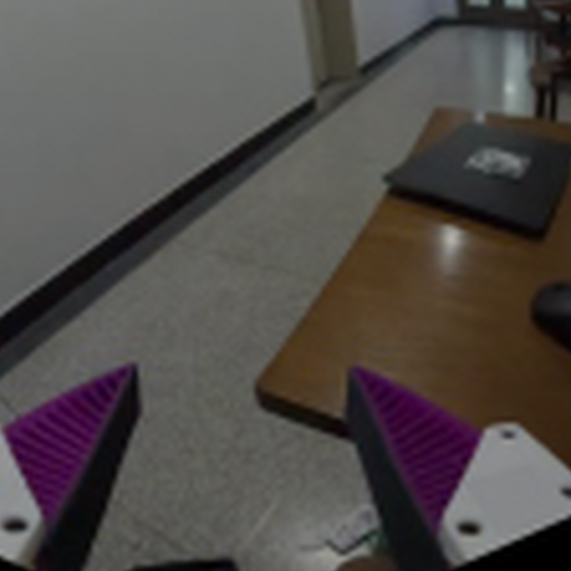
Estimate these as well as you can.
Operator: Give me the range from the camera to the brown wooden table @ x=435, y=308. I need it in m. Answer in JSON.
Robot: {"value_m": 0.41}
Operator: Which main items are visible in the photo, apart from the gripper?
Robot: A table, a closed laptop, a dark rounded object and part of a chair.
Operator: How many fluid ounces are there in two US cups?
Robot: There are 16 US fluid ounces in two US cups.
Operator: I'm trying to figure out if the closed dark laptop @ x=486, y=165 or the point at x=119, y=267 is closer to the camera. Which? Answer in JSON.
Robot: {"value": "closed dark laptop @ x=486, y=165"}
Operator: what depth is the point at x=150, y=38 at
I need it in m. Answer in JSON.
Robot: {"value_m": 1.71}
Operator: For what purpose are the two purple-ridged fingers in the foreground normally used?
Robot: They are normally used to grip and hold objects.
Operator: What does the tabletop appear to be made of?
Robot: The tabletop appears to be made of brown wood or a wood-effect material.
